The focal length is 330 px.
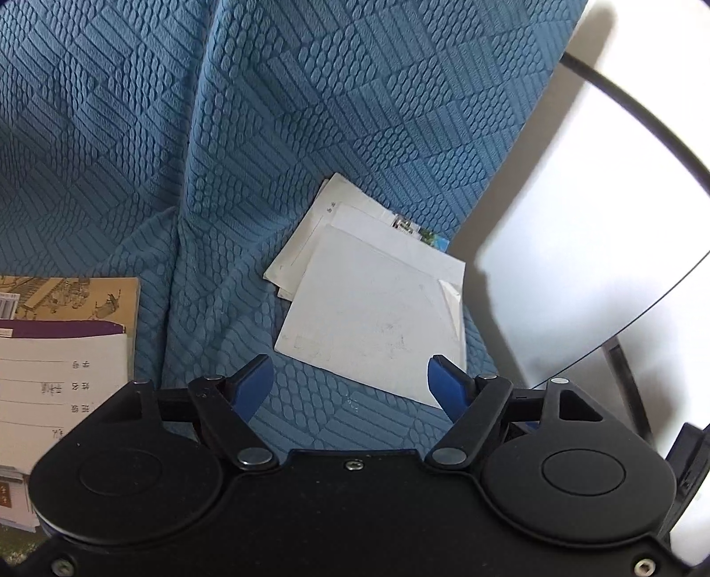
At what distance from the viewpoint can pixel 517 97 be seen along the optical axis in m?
0.30

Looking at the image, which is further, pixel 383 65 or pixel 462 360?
pixel 462 360

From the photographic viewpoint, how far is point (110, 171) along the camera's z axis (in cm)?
28.1

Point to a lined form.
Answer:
(57,377)

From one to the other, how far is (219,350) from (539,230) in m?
0.44

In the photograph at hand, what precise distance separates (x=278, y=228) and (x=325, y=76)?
0.17m

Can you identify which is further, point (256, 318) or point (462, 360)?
point (462, 360)

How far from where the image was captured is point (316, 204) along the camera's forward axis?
389mm

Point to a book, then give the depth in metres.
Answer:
(66, 306), 0.211 metres

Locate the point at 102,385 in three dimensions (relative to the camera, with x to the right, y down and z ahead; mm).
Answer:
(-162, 68, 163)

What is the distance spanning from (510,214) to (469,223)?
8.9cm

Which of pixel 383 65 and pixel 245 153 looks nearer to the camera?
pixel 383 65

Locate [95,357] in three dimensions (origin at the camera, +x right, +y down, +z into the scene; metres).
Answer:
(-0.175, 0.052, 0.172)

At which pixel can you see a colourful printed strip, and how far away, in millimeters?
(416,231), 437 millimeters

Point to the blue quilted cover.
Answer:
(221, 132)

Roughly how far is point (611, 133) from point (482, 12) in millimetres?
234

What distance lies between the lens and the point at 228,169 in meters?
0.30

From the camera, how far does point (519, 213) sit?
0.46 meters

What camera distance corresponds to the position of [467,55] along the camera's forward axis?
0.875ft

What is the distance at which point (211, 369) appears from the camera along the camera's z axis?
0.811 ft

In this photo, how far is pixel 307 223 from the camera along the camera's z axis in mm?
383
